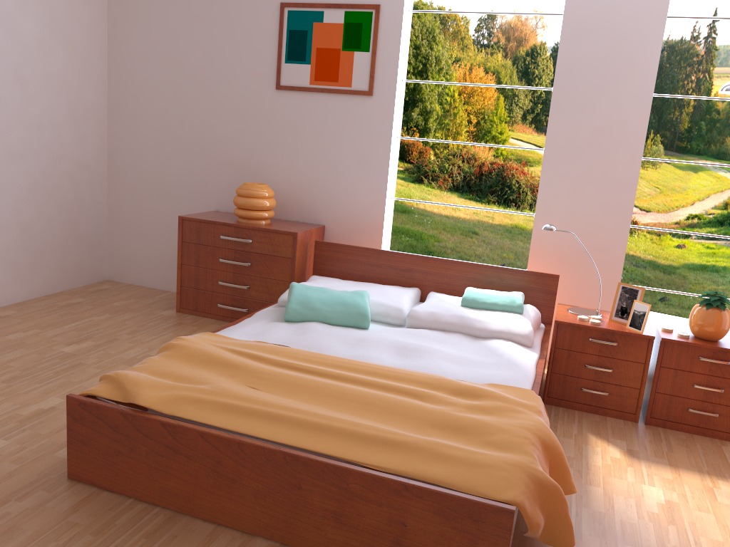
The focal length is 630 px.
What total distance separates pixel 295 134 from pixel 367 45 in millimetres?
700

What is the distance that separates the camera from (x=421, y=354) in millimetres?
2682

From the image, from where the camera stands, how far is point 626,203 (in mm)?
3449

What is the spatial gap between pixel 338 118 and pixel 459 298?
138cm

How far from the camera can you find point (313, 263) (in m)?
3.84

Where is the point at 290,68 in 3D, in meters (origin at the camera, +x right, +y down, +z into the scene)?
(-0.46, -1.28, 3.94)

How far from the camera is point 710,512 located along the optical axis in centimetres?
224

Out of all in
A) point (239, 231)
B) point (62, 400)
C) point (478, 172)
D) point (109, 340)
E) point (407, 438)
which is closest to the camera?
point (407, 438)

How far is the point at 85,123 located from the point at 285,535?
11.2 ft

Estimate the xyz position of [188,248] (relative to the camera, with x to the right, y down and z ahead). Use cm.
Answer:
(-110, -15, 393)

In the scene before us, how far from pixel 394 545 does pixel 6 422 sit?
5.34 feet

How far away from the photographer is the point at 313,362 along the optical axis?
2.40 meters

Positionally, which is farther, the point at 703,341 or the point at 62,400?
the point at 703,341

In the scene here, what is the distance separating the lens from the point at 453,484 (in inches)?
66.4

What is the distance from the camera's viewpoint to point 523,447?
187 cm

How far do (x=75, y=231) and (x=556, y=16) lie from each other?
4160mm

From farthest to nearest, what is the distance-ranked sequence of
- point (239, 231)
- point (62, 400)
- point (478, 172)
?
point (478, 172) > point (239, 231) > point (62, 400)

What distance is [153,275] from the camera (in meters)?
4.55

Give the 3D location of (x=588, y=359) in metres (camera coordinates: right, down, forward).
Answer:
(1.05, 0.40, 2.98)

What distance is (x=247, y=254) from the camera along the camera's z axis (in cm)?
381

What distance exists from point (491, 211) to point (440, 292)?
92.6 inches

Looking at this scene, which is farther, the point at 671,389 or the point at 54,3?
the point at 54,3

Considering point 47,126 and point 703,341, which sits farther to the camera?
point 47,126
